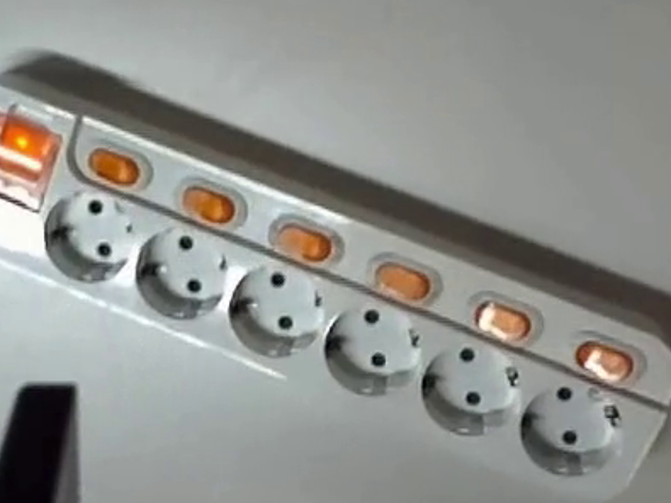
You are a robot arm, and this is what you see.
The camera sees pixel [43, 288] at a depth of 22 inches.
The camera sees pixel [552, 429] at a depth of 21 inches.
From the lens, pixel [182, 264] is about 21 inches away.
